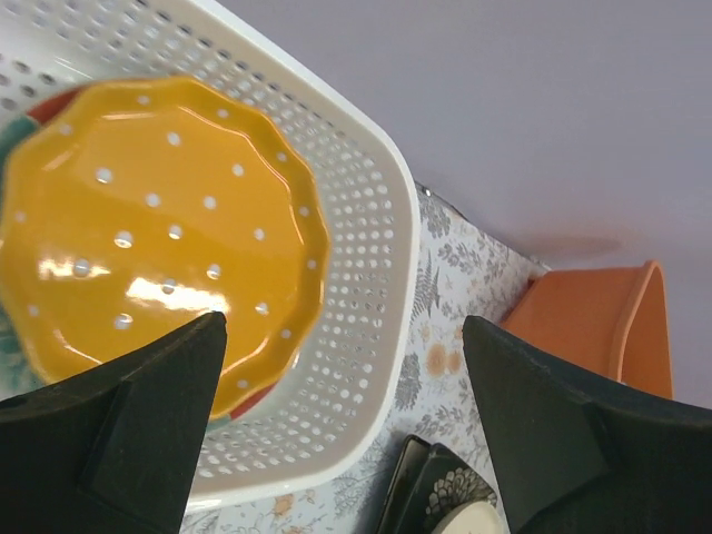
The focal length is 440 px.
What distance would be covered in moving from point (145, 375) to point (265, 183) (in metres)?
0.22

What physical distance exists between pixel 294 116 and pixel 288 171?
0.04 meters

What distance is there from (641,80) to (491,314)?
372mm

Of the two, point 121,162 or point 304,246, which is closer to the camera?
point 121,162

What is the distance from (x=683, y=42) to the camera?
0.25 m

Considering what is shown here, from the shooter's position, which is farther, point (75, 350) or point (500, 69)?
point (500, 69)

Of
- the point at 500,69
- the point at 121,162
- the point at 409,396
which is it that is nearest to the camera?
the point at 121,162

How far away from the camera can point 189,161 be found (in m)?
0.26

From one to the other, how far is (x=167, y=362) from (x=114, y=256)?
0.15m

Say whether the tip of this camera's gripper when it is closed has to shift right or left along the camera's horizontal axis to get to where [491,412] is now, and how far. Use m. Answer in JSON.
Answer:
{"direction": "right", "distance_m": 0.041}

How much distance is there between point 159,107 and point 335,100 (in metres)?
0.10

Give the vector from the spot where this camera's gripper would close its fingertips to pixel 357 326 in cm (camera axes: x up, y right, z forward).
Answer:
(-2.6, 1.0, 19.4)

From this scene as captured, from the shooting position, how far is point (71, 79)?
243 millimetres

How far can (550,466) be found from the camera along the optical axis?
0.282 feet

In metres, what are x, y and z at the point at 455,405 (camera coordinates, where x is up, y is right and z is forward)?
(-0.168, 0.136, 0.546)

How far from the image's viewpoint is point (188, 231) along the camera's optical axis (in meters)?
0.26

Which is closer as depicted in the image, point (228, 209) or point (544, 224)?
point (228, 209)

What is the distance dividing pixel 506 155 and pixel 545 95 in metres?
0.10

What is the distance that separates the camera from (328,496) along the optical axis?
394 millimetres

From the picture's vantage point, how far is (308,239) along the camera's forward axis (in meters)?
0.32

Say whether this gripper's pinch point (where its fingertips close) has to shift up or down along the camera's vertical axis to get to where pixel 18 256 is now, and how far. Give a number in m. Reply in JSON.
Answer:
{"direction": "up", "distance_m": 0.025}

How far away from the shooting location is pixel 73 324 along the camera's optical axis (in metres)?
0.22

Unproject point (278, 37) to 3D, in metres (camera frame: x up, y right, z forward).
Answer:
(0.161, -0.047, 0.298)

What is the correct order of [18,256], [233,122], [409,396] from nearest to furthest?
[18,256] → [233,122] → [409,396]

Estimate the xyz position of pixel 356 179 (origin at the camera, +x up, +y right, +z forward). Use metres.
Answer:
(0.071, 0.007, 0.342)

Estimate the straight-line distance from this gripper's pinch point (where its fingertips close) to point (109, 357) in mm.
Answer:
151

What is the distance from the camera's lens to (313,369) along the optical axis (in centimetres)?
35.5
